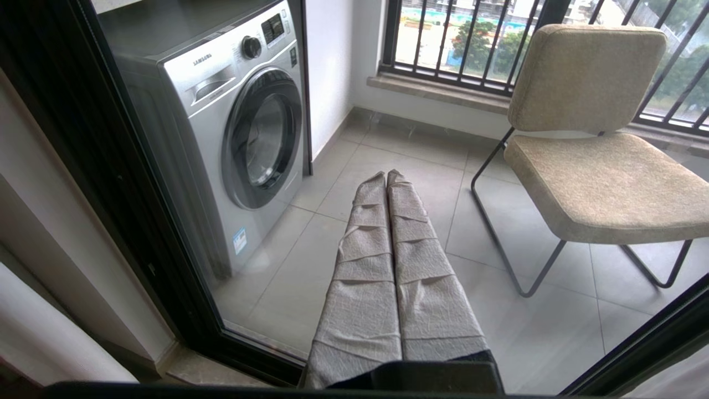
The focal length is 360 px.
Which is closest to the camera between the stone sill located at (671, 140) and the washing machine?
A. the stone sill
B. the washing machine
-> B.
Measure the width of the pale cushion located at (589, 65) from the image.
A. 0.93 meters
B. 0.51 meters
-> B.
